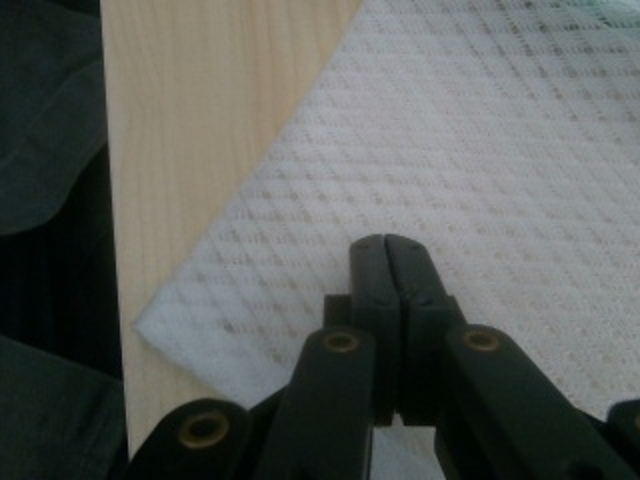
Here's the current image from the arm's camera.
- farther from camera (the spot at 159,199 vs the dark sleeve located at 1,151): The dark sleeve located at 1,151
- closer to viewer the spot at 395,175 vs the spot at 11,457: The spot at 395,175
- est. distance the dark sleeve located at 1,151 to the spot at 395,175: 17.3 centimetres
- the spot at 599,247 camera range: 11.6 centimetres
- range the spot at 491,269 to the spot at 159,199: 9.8 centimetres
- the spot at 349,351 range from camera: 6.8 centimetres
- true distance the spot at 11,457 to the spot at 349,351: 14.6 centimetres
